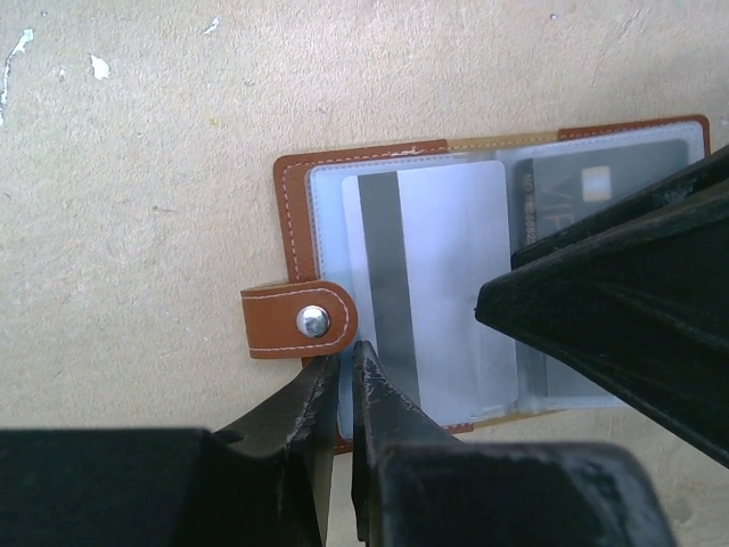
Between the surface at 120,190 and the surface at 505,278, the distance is 12.3cm.
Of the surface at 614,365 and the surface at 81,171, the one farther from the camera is the surface at 81,171.
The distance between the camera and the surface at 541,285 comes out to 11.9cm.
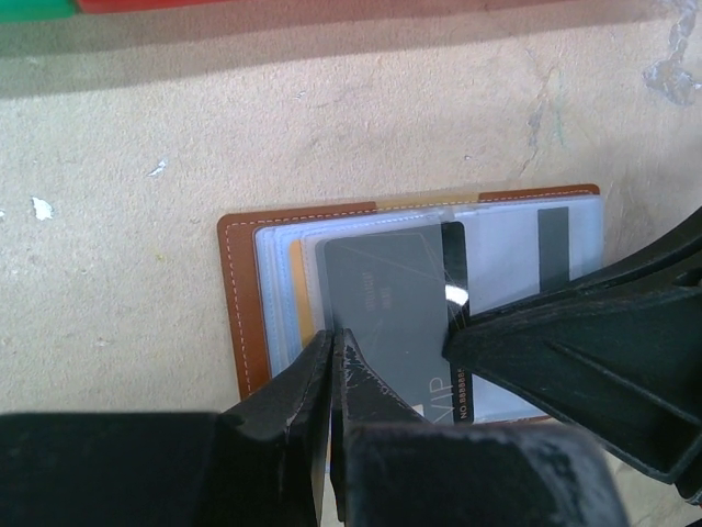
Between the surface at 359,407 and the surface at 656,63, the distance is 22.2cm.
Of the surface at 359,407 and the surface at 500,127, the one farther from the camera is the surface at 500,127.
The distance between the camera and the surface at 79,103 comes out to 13.3cm.
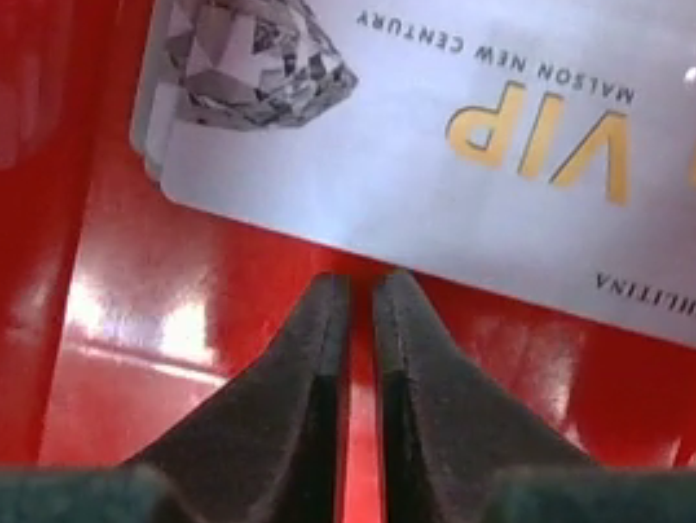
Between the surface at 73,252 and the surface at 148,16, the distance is 3.7cm.
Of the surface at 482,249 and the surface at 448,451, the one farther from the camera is the surface at 482,249.
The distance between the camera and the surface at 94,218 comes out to 14.9cm.
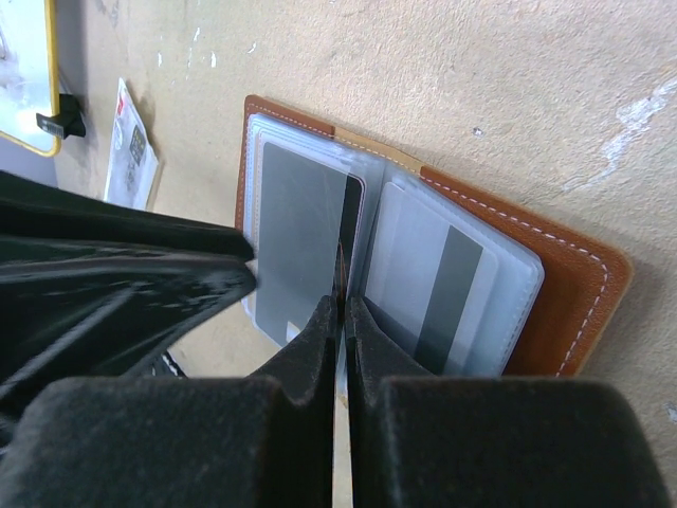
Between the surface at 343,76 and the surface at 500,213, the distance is 7.5cm.
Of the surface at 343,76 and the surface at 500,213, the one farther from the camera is the surface at 343,76.
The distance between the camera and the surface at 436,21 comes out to 11.3cm.
